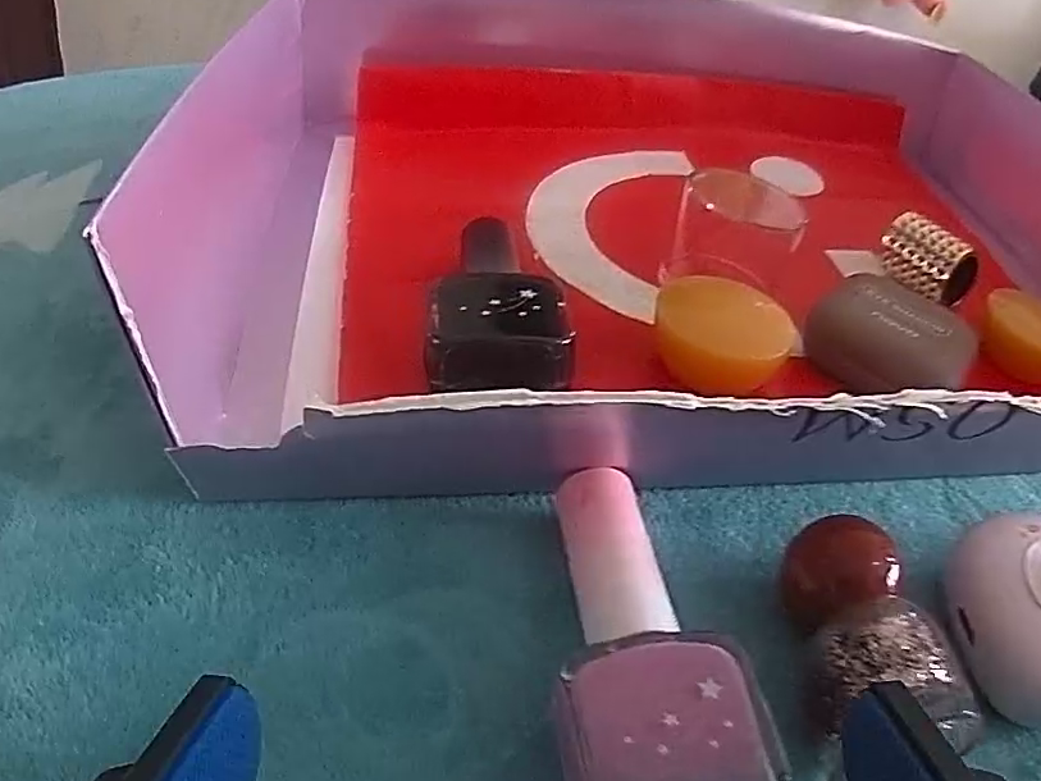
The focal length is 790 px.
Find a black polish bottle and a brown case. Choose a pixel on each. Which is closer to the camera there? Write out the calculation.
Black polish bottle: at (500, 313), depth: about 18.0 cm
Brown case: at (890, 332), depth: about 20.3 cm
Comparison: 18.0 < 20.3
Closer to the camera: black polish bottle
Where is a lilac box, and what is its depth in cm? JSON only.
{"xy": [247, 191], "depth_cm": 21.7}
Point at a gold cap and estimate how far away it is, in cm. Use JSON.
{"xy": [932, 255], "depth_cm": 23.6}
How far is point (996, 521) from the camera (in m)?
0.156
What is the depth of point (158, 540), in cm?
15.4
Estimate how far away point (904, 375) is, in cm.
19.7
